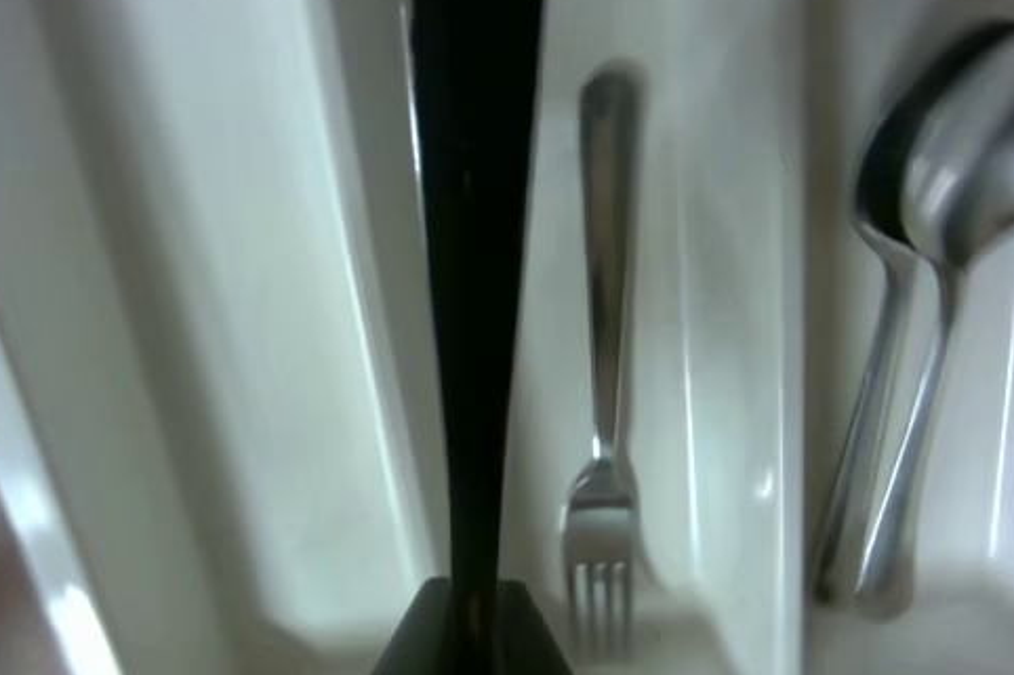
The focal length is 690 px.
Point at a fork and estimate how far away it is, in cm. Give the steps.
Position in the image: (594, 533)
Edges: (597, 659), (600, 70)
Span in pixels = √((600 - 597)² + (659 - 70)²) = 589 px
Physical span ≈ 20.2 cm
Distance = focal length · physical span / span in pixels = 690 · 20.2 / 589 = 23.7 cm
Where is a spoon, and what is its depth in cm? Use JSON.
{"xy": [996, 146], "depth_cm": 17.7}
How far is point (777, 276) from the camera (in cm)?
21.3
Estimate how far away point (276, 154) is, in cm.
20.8
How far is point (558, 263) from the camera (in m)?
0.215
